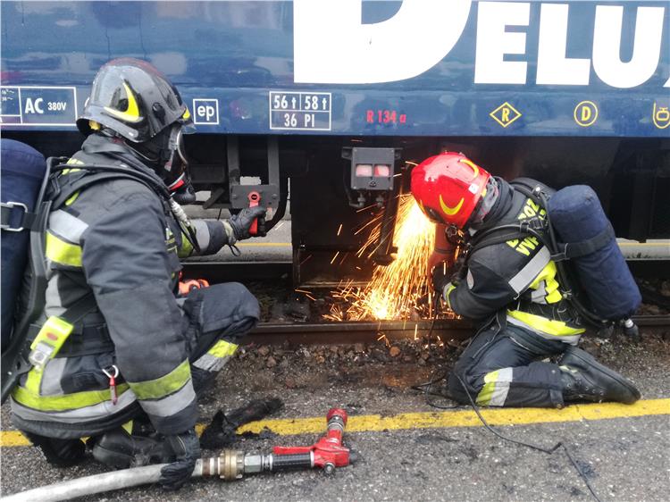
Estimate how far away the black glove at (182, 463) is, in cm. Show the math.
Opposite edges: (184, 432), (177, 489)
Actual size ≈ 23.1 cm
Size in the image = √((184 − 177)² + (489 − 432)²) = 57 px
Focal length ≈ 550 px
Distance = focal length × actual size / size in the image = 550 × 23.1 / 57 = 222.9 cm
